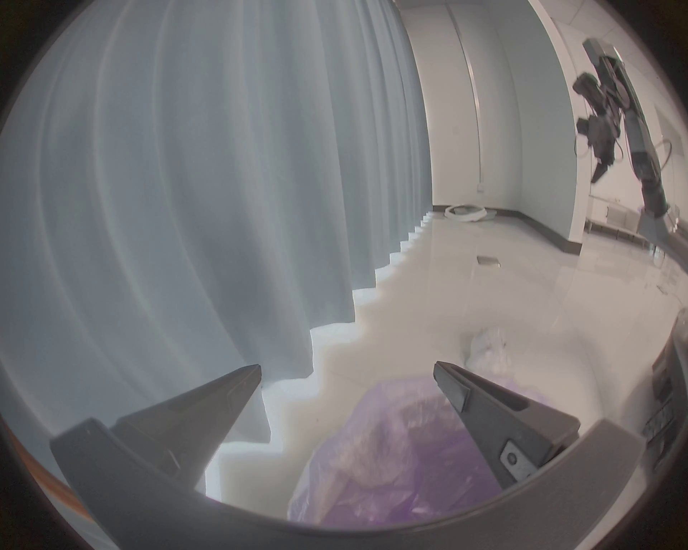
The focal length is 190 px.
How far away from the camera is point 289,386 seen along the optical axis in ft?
1.295

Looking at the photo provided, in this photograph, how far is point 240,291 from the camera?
0.855 feet

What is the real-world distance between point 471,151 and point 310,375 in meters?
2.369

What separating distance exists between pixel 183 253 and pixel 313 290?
0.298 m

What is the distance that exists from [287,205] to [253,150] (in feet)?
0.548

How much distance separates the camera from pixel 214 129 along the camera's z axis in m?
0.164

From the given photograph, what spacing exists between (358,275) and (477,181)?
1982 mm

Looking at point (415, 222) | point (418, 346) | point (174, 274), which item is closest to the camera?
point (174, 274)

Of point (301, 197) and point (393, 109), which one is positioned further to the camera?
point (393, 109)

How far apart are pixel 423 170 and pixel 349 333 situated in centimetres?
161.0

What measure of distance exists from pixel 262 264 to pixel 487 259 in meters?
1.030

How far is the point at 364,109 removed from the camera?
1.657ft

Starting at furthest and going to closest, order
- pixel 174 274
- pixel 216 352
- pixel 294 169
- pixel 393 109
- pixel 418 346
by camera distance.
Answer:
pixel 393 109, pixel 418 346, pixel 294 169, pixel 216 352, pixel 174 274

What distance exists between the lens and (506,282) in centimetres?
62.0

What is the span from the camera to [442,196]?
1894 mm

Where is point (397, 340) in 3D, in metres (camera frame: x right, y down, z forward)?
(0.151, 0.179, 0.490)

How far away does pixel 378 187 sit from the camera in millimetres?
675

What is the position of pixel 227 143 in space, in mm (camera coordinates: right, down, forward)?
(-144, -165, 176)

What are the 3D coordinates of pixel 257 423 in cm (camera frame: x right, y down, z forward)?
(-15.5, 26.8, 26.2)

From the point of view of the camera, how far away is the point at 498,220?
57.99 inches

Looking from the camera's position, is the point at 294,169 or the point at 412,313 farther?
the point at 412,313

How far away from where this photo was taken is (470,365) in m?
0.362

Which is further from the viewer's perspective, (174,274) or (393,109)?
(393,109)
